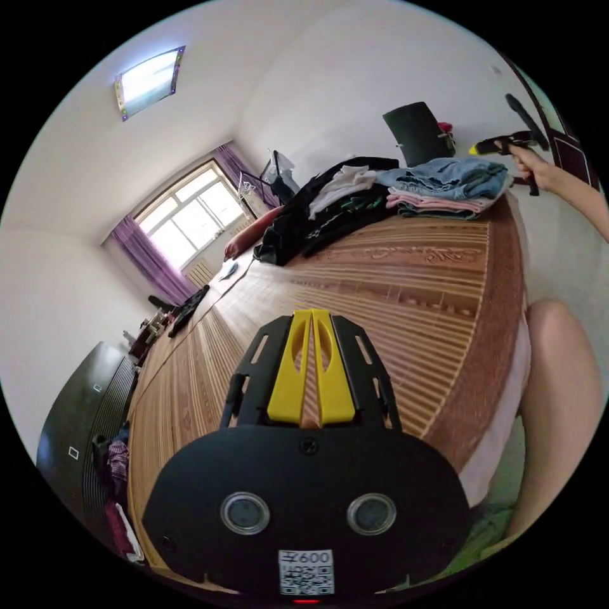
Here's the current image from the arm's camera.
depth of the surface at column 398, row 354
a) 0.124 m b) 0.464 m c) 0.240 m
c

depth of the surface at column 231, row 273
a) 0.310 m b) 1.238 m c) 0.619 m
b

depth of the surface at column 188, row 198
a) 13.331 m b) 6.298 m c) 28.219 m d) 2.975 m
d

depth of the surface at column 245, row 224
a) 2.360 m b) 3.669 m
b

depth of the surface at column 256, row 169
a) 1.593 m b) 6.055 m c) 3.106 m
c

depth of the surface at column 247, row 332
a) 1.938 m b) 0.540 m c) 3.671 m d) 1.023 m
b

